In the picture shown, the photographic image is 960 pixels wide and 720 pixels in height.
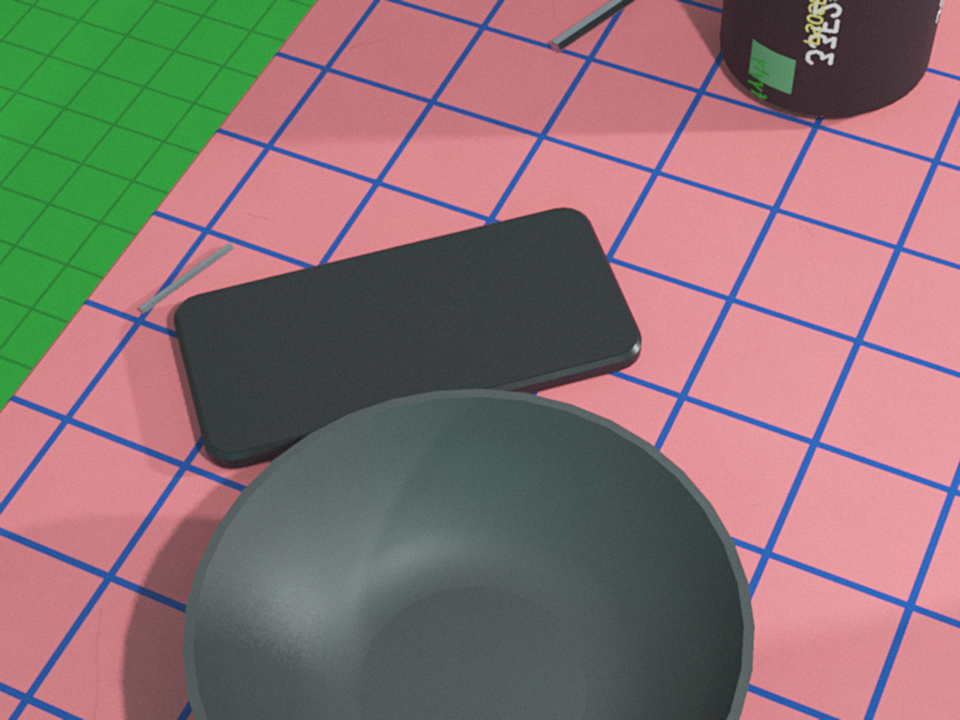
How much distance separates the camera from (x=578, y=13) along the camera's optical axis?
0.709 metres

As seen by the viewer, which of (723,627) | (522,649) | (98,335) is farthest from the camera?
(98,335)

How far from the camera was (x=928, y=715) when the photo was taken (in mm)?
521

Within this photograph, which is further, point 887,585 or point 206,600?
point 887,585

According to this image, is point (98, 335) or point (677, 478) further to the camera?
point (98, 335)

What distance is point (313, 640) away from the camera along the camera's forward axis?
53.1 cm

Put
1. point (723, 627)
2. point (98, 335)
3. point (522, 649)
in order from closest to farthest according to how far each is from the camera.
point (723, 627) → point (522, 649) → point (98, 335)

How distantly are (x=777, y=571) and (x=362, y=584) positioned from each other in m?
0.127

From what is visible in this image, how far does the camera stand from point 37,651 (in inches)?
21.33

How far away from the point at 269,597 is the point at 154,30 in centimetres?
149.2

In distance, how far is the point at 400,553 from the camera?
1.801ft

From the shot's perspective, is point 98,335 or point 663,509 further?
point 98,335

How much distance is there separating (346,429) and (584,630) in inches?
3.66

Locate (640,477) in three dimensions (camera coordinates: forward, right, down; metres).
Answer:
(0.530, 0.047, 0.035)

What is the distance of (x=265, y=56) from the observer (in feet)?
6.222

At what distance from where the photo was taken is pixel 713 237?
0.635 m

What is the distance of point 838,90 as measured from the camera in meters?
0.651

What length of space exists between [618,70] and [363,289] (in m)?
0.147

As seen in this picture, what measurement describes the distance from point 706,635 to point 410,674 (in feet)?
0.291

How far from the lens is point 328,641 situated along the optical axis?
1.750ft

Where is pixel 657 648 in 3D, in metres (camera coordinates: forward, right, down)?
(0.521, 0.051, 0.084)

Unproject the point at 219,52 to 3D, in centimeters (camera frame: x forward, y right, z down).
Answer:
(190.2, -27.6, -32.6)

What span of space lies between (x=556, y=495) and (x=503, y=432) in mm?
25
